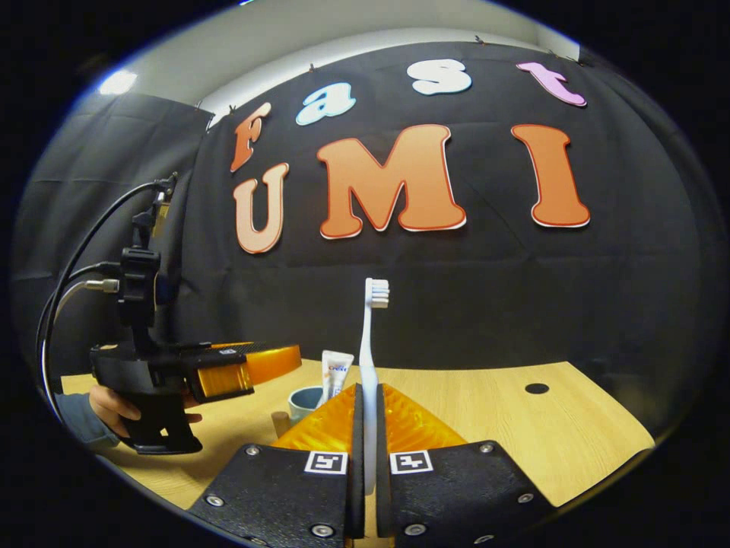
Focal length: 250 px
Estimate the true distance between the cup @ (306, 399) and point (365, 101). [centimetres] Leave out the unit.
83.1
Compare the depth of point (494, 155) and the cup @ (306, 399); which is closer to the camera?
cup @ (306, 399)
Please compute the straight-line distance between point (494, 155) and point (336, 230). [centimetres] Leave out the unit.
44.7
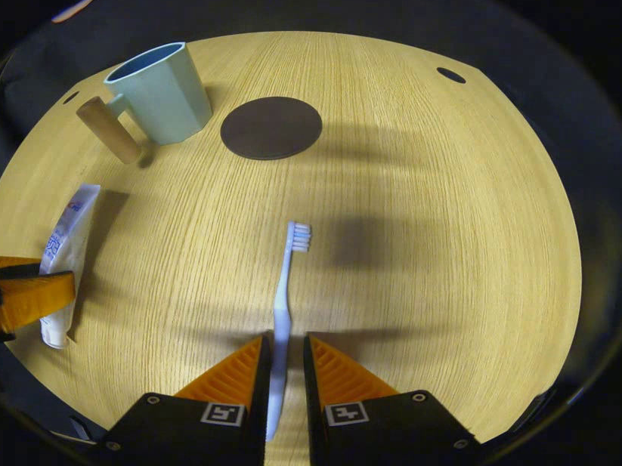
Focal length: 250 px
Estimate the true distance between the toothbrush @ (286, 313) and point (419, 194). [centimetres] Leave out the unit.
13.3
Compare the depth of point (399, 180) and the toothbrush @ (286, 313); which is closer to the camera?
toothbrush @ (286, 313)
Please compute the straight-line distance between point (374, 205) and point (351, 66). [centimetres] Leave out the unit.
23.2
